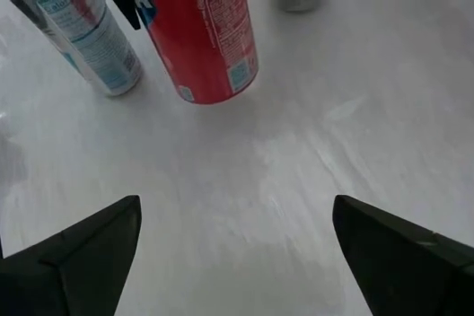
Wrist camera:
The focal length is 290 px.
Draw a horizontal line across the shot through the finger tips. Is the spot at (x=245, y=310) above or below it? below
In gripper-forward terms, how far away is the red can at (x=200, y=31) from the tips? 9.5 centimeters
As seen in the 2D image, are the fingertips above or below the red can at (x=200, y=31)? below
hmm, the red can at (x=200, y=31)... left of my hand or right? left
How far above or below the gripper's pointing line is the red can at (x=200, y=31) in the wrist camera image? up 6.8 centimeters
